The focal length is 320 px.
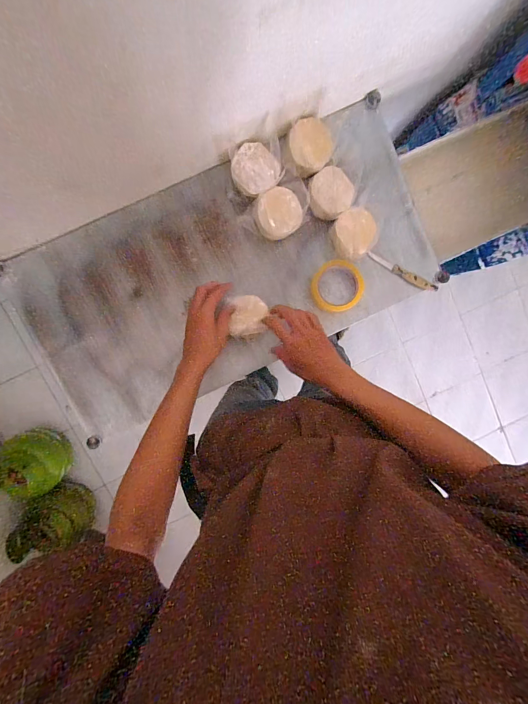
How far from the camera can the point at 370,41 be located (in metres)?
0.50

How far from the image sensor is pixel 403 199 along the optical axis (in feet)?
2.06

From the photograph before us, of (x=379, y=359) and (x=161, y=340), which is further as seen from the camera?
(x=379, y=359)

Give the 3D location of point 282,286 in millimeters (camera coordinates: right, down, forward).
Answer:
(37, -130, 634)

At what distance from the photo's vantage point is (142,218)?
0.59 m

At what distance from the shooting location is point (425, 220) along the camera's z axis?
2.625 feet

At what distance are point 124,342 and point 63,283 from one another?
0.15m

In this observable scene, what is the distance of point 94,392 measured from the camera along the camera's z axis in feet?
2.02

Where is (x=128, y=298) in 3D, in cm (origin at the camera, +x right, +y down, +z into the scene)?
(-26.6, -10.6, 62.1)

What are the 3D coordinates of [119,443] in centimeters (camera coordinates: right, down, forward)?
(-27.8, 17.5, 60.8)

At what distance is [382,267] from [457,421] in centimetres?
119.9

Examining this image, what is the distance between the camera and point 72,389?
60.7 cm

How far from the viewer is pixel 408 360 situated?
4.852 ft

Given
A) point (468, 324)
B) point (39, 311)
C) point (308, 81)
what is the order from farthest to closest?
1. point (468, 324)
2. point (39, 311)
3. point (308, 81)

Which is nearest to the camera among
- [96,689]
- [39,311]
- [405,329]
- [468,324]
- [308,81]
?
[96,689]

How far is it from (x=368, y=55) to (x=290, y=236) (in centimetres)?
30.5

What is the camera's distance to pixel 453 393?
4.835 feet

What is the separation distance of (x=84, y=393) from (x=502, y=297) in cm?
172.9

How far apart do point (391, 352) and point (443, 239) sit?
76.6 cm

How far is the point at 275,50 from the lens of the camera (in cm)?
46.4

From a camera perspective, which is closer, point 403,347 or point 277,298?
point 277,298

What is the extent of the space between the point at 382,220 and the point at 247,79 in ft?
1.07

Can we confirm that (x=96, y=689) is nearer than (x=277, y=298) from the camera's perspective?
Yes
